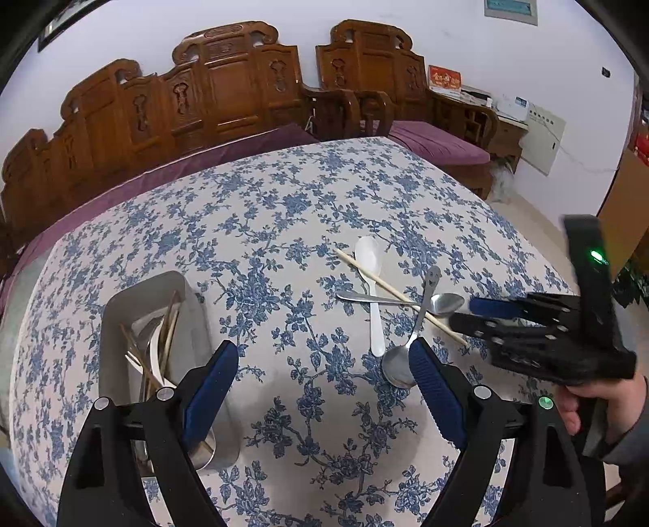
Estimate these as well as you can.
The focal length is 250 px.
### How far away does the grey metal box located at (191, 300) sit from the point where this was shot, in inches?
I'd say 9.3 inches.

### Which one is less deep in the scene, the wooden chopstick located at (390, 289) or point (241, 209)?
Looks like the wooden chopstick located at (390, 289).

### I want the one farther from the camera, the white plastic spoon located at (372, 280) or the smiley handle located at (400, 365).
The white plastic spoon is deeper.

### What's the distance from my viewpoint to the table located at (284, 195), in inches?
Maybe 17.1 inches.

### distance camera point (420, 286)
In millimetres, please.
About 292 millimetres.

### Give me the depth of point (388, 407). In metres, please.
Maybe 0.201 metres.

